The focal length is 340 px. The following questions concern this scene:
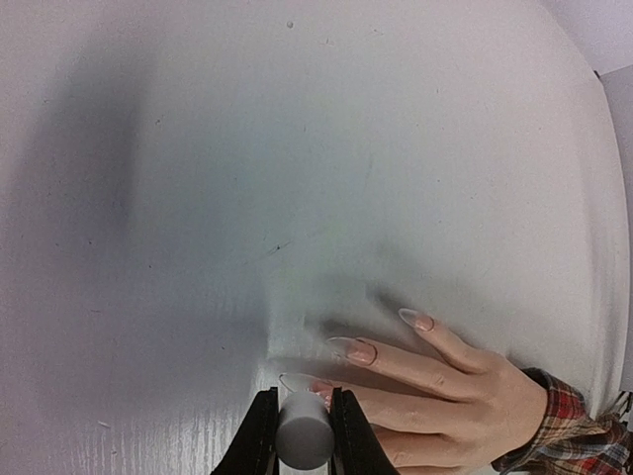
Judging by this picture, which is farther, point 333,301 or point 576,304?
point 576,304

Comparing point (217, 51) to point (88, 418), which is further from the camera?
point (217, 51)

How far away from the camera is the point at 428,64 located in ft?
0.678

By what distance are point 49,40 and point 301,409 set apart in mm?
177

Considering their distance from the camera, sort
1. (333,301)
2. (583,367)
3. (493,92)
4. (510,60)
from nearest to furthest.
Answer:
(333,301) < (493,92) < (510,60) < (583,367)

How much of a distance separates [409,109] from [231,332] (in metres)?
0.160

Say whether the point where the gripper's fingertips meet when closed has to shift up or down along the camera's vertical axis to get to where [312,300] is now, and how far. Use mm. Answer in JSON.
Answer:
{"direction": "up", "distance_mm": 21}

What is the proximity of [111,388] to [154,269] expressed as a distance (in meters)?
0.052

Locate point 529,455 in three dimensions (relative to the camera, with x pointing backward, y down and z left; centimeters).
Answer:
(-16.5, 15.8, -15.6)

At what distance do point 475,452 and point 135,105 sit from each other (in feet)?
0.788

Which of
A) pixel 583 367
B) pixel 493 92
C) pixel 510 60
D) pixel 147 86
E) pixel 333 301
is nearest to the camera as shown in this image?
pixel 147 86

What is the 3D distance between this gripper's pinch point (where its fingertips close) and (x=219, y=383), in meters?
0.050

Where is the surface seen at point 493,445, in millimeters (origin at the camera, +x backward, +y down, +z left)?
(-148, 124, -107)

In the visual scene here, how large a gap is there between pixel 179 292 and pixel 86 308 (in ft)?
0.125

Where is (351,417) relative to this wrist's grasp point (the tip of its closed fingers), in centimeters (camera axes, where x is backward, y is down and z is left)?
(2.2, -0.7, -1.0)

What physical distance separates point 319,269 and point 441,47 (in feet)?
0.648

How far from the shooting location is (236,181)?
13.9 cm

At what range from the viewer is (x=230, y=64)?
14.3cm

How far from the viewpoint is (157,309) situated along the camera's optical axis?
119mm

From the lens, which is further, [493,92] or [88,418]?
[493,92]

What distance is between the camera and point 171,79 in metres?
0.130

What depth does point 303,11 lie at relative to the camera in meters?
0.165

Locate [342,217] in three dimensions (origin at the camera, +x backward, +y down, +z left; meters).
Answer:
(-0.160, -0.007, -0.016)

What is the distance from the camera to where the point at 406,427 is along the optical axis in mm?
129

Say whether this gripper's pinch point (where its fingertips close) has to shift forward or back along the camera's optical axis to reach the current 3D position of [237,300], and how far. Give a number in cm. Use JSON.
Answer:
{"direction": "forward", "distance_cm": 4.0}

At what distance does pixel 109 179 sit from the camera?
115mm

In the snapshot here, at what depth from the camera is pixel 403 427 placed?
0.422ft
